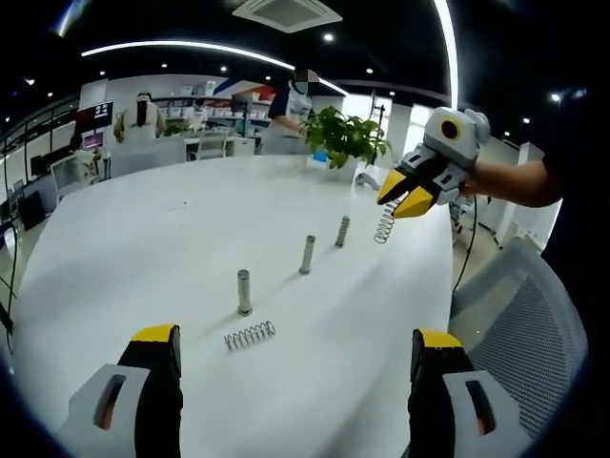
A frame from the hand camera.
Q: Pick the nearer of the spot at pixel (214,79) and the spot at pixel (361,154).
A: The spot at pixel (361,154)
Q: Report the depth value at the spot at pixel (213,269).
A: 10.3 inches
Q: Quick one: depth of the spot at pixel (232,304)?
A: 8.5 inches
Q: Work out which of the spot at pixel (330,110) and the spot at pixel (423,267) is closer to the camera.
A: The spot at pixel (423,267)
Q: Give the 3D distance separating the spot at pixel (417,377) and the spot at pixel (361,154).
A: 34.3 inches
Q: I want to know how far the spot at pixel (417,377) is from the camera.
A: 2.5 inches
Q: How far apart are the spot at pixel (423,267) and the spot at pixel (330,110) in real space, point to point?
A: 30.3 inches
